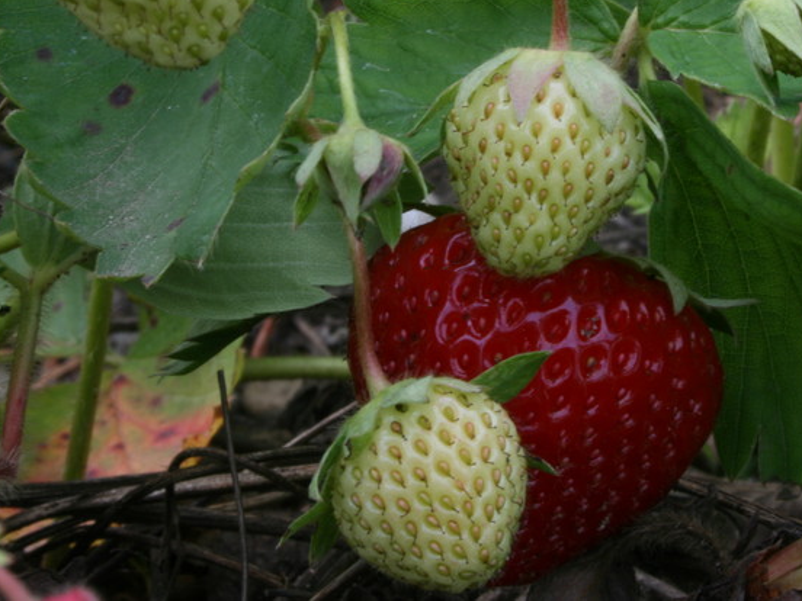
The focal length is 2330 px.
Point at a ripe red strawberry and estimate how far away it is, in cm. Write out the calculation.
Pixel: (578, 392)
Opposite edges: (398, 241), (677, 476)
Span in pixels = sqrt((677 - 398)^2 + (476 - 241)^2) = 365 px
Physical span ≈ 3.7 cm
Depth = focal length * physical span / span in pixels = 2330 * 3.7 / 365 = 23.6 cm
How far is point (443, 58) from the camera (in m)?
0.249
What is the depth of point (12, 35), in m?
0.248
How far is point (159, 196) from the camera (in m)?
0.240
